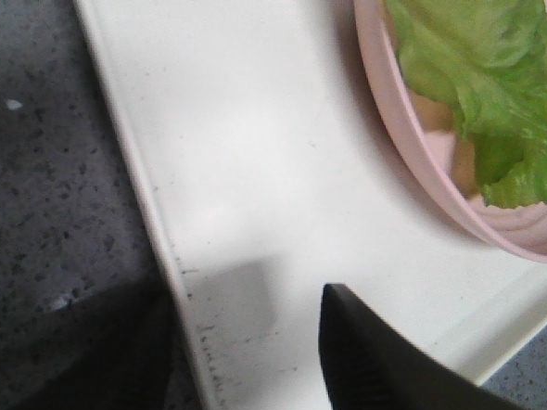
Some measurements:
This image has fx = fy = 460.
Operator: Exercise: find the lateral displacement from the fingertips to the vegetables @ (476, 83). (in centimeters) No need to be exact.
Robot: Right by 9 centimeters
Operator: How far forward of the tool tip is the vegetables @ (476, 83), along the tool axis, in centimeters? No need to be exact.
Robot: Approximately 7 centimeters
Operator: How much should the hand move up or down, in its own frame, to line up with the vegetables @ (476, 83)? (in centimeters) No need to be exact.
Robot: Up by 5 centimeters
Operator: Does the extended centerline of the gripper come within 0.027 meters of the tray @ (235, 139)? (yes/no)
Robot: No
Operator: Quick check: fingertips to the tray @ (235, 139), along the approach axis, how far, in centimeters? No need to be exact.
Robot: Approximately 4 centimeters
